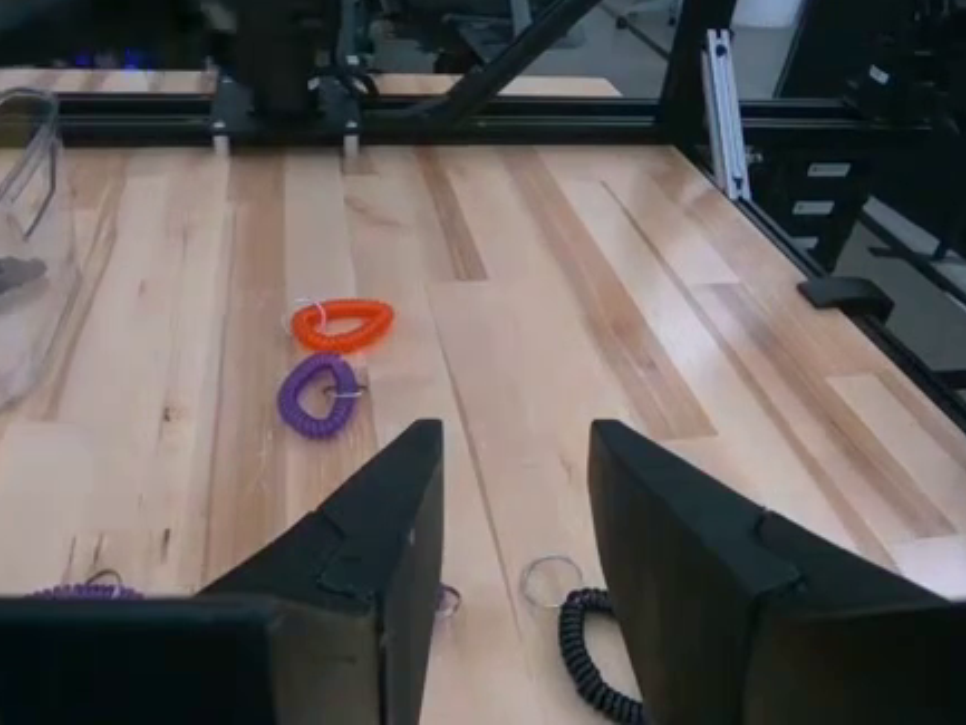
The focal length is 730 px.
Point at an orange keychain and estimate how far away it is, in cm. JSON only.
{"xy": [349, 308], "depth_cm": 43.7}
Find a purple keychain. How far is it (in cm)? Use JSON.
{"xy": [313, 427], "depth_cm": 36.0}
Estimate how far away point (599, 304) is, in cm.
47.3
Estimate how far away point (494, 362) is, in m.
0.418
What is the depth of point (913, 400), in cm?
42.0
